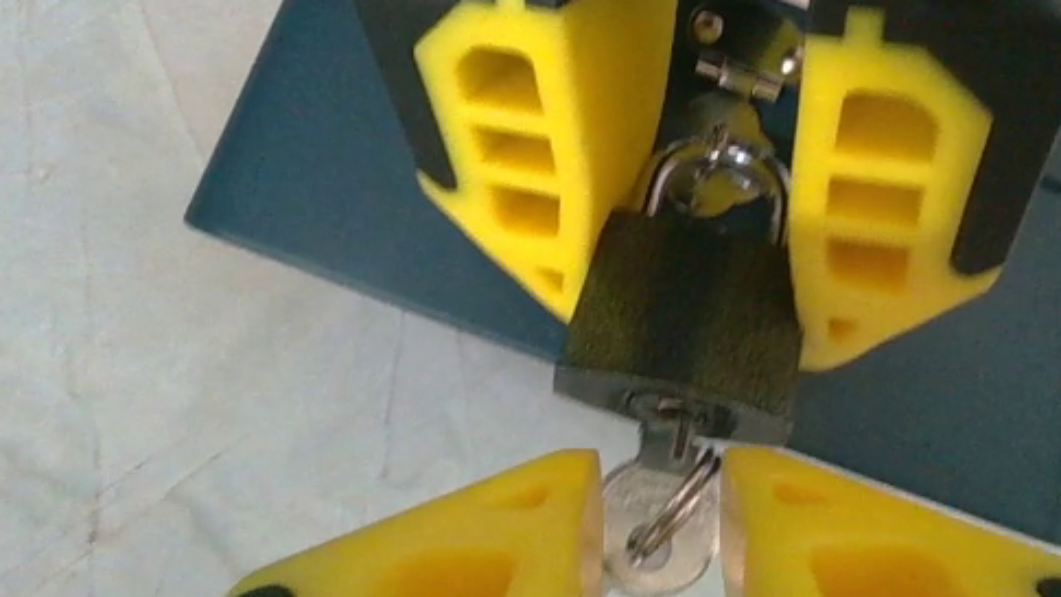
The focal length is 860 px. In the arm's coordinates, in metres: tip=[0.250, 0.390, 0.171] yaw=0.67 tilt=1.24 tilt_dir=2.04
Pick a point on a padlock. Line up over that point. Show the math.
Padlock: pixel (681, 324)
Going straight down, the gripper lands: below the image
Offset right in the image: about 0.006 m
Offset up in the image: about 0.025 m
Image right, in the arm's axes = (cos(yaw), sin(yaw)) = (cos(0.67), sin(0.67)) = (0.784, 0.621)
Image up, in the arm's axes = (-sin(yaw), cos(yaw)) = (-0.621, 0.784)
Move = offset right * image right + offset up * image up = 0.006 * (0.784, 0.621) + 0.025 * (-0.621, 0.784) = (-0.011, 0.023) m
Target = tip + move = (0.250, 0.390) + (-0.011, 0.023) = (0.239, 0.413) m
Distance to move = sqrt((-0.011)^2 + 0.023^2) = 0.025 m
Lined up to begin with (within 0.02 m)? 0.025 >= 0.02, so no
